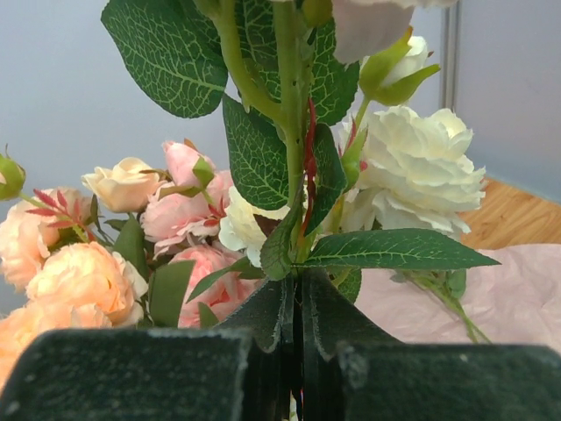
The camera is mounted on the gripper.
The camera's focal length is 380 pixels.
(1) By what amount is the spot at (92, 126) deeper than the spot at (13, 244)?
Solution: about 29.5 centimetres
(2) Are the camera and the green rose stem located at (290, 114) more than 6 centimetres apart?
Solution: yes
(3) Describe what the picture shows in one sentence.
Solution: A black gripper holds a green stem with leaves in front of white, pink and peach flowers, with pale pink material and a wooden surface at the right.
(4) Give me the depth of the spot at (352, 203).
Solution: about 16.5 centimetres
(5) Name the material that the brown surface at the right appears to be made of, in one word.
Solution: Wood
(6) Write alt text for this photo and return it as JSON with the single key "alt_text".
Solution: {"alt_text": "A black gripper holding a leafy green flower stem, with white, pink and peach flowers behind it."}
(7) what is distance of the spot at (163, 181) to the camera
Solution: about 27.9 centimetres
